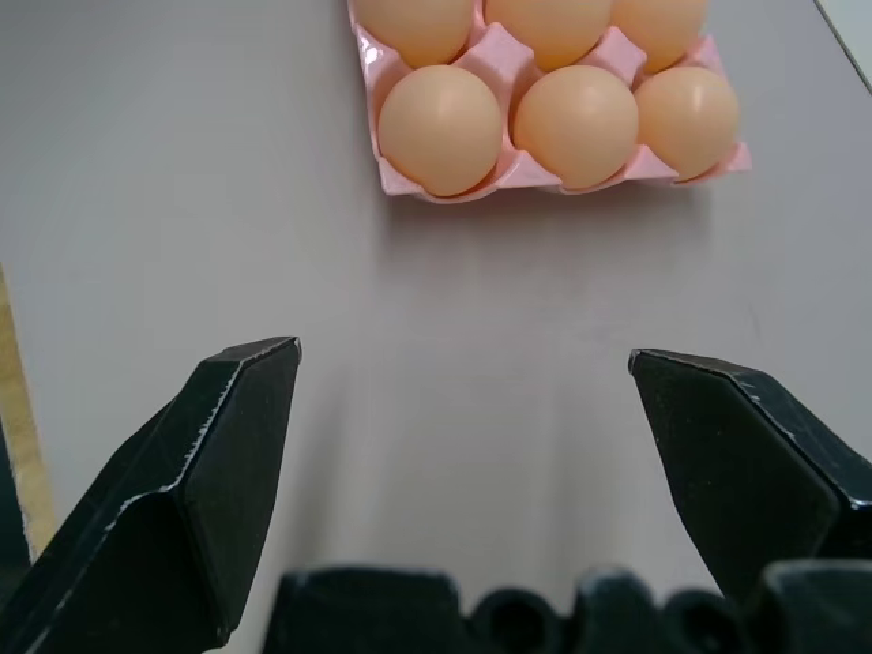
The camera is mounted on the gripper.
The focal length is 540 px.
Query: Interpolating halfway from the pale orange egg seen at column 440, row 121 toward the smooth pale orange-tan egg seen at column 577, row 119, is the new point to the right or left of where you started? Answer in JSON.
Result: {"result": "right"}
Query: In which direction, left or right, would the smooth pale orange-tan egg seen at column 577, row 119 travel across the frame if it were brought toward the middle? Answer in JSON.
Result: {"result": "left"}
